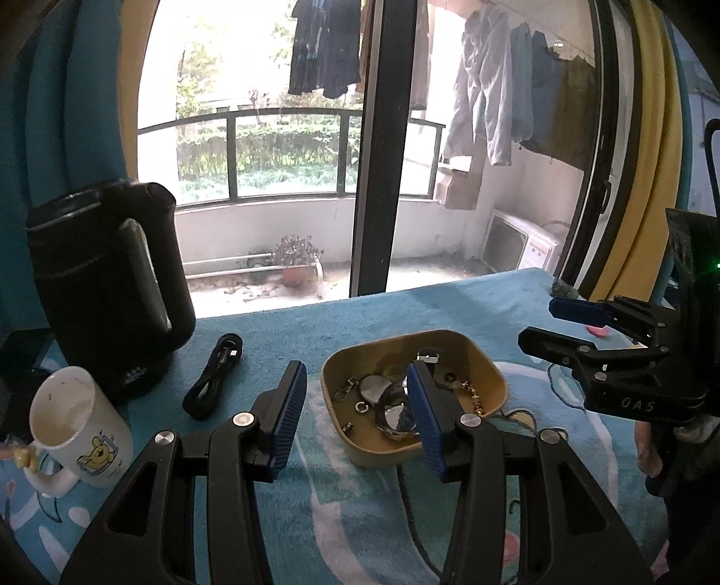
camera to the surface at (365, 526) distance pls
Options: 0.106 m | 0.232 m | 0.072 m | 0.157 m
0.157 m
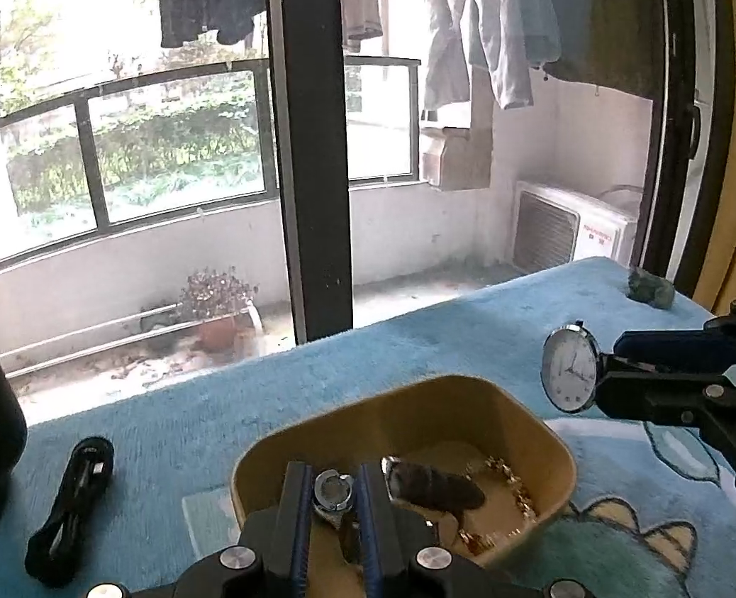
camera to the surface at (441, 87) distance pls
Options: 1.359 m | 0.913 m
1.359 m
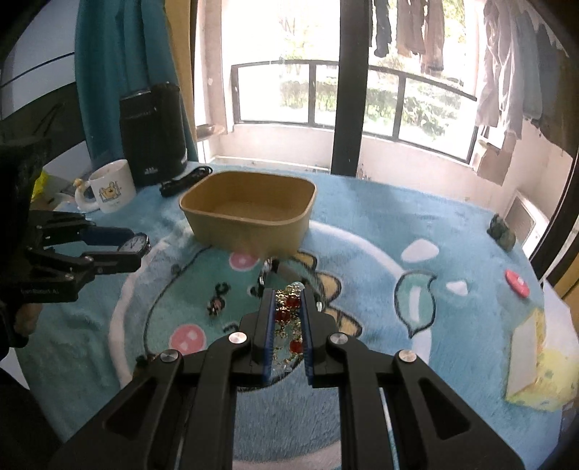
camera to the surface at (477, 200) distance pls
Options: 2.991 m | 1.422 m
1.422 m
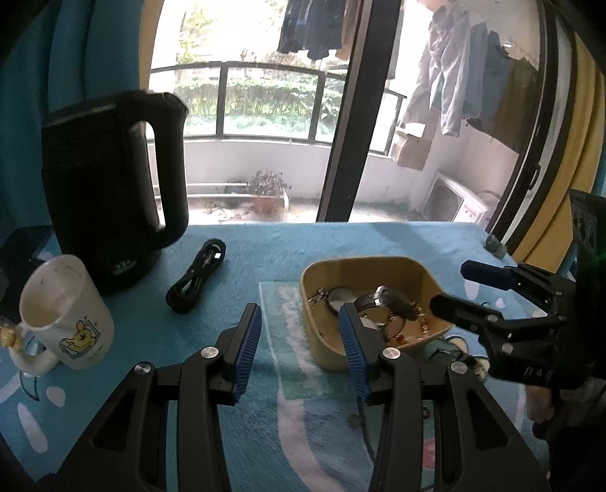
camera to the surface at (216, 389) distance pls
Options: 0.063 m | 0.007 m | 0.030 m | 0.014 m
0.063 m
